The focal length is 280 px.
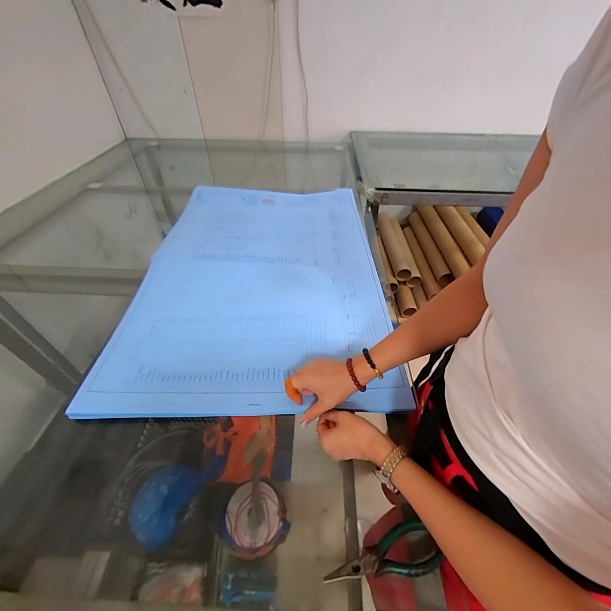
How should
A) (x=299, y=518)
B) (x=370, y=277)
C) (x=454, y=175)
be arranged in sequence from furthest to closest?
(x=454, y=175) → (x=299, y=518) → (x=370, y=277)

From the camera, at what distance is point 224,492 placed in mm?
1058

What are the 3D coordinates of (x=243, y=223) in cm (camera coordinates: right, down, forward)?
(-20.9, -27.7, 95.1)

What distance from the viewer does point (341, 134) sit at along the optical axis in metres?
1.80

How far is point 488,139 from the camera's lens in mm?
1647

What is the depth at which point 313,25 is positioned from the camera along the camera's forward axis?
97.0 centimetres

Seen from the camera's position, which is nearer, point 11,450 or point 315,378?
point 315,378

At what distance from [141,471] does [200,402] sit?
2.394 ft

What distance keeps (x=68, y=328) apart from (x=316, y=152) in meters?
1.67

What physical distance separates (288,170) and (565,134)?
173.6 centimetres

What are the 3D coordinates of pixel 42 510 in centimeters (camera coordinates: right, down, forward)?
(-113.6, 88.6, 122.0)

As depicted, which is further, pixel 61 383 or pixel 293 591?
pixel 61 383

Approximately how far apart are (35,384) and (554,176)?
178.0 centimetres

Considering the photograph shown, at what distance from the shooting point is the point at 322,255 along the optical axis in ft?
2.71

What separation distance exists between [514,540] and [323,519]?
1061mm

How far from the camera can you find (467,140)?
1653 mm

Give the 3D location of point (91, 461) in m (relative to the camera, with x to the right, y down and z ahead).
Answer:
(-1.064, 0.774, 1.406)

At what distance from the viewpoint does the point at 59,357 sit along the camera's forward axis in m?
1.21

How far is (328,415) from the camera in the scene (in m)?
0.47

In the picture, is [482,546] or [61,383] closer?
[482,546]

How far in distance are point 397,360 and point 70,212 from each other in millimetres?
1972

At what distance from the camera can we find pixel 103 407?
1.632 ft

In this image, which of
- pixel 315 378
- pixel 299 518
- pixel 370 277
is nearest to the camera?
pixel 315 378
